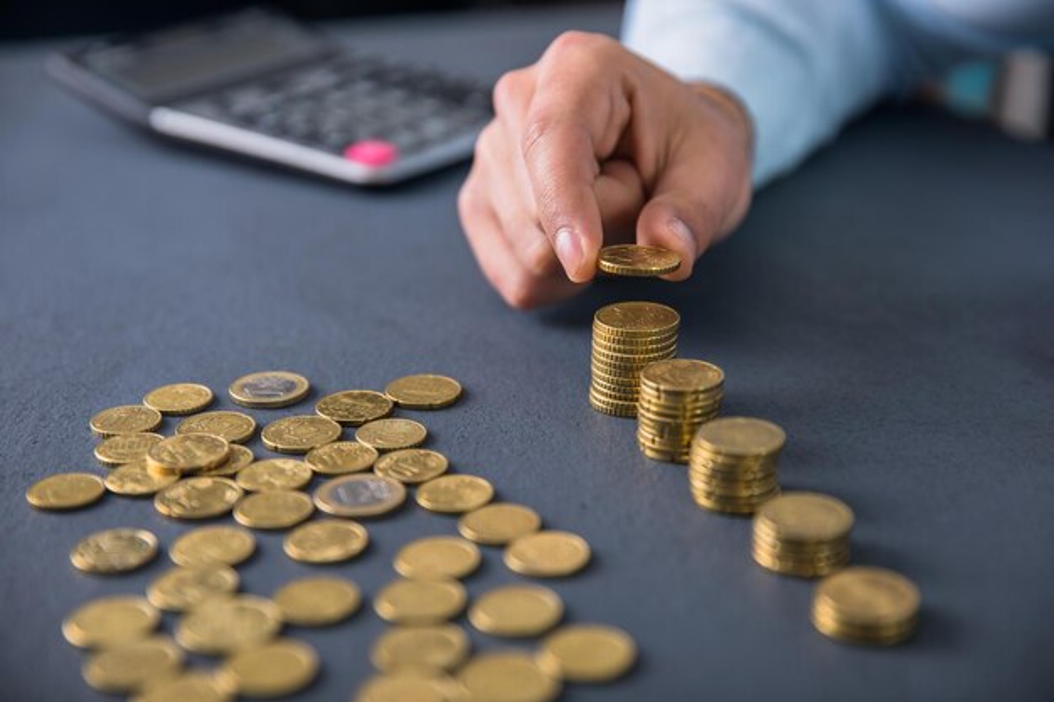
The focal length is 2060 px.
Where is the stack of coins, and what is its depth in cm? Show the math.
Pixel: (628, 352)
Edges: (600, 411), (652, 303)
Span in pixels = sqrt((652 - 600)^2 + (411 - 303)^2) = 120 px
True span: about 3.2 cm
Distance from the camera = focal length * true span / span in pixels = 2060 * 3.2 / 120 = 54.9 cm
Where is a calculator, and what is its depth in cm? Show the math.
Pixel: (282, 96)
Edges: (53, 56), (477, 130)
Span in pixels = sqrt((477 - 53)^2 + (130 - 56)^2) = 430 px
True span: about 16.8 cm
Distance from the camera = focal length * true span / span in pixels = 2060 * 16.8 / 430 = 80.5 cm
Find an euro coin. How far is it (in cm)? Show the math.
Pixel: (115, 551)
Edges: (69, 558), (157, 544)
Span in pixels = sqrt((157 - 69)^2 + (558 - 544)^2) = 89 px
True span: about 2.0 cm
Distance from the camera = focal length * true span / span in pixels = 2060 * 2.0 / 89 = 46.3 cm
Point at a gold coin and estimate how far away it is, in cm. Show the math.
Pixel: (228, 625)
Edges: (175, 633), (280, 615)
Span in pixels = sqrt((280 - 175)^2 + (633 - 615)^2) = 107 px
True span: about 2.3 cm
Distance from the camera = focal length * true span / span in pixels = 2060 * 2.3 / 107 = 44.3 cm
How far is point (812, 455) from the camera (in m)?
0.520
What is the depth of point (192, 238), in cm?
69.6
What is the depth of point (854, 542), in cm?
48.1
